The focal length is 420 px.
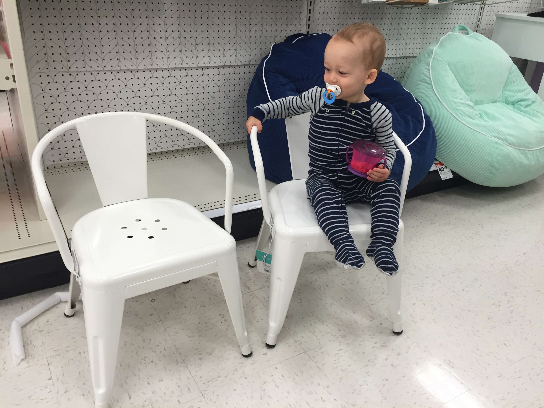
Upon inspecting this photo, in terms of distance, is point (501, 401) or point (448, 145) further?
point (448, 145)

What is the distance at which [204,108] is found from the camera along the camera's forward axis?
2.22 meters

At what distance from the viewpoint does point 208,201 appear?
1806 millimetres

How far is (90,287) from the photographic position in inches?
38.1

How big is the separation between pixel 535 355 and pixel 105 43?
2.04 metres

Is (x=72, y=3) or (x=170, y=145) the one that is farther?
(x=170, y=145)

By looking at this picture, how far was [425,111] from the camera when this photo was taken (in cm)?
227

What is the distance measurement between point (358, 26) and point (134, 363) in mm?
1171

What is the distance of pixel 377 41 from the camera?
1.16m

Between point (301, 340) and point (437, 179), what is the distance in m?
1.42

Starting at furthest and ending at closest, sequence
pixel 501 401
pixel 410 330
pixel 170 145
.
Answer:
pixel 170 145
pixel 410 330
pixel 501 401

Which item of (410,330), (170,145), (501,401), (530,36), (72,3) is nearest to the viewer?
(501,401)

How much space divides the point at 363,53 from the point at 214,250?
0.67m

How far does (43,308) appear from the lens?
4.68ft

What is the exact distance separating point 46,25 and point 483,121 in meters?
2.12

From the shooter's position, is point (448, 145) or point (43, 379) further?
point (448, 145)

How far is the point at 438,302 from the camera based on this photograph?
1591 millimetres

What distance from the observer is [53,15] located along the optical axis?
1.72 metres

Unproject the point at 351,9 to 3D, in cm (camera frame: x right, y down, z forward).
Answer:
(45, -110, 240)

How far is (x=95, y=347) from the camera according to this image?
1028 mm

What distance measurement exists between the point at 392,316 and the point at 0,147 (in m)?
2.02

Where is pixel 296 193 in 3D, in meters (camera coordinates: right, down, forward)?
(0.08, -0.04, 1.40)

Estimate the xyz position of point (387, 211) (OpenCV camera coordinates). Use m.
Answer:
(0.34, 0.02, 1.24)
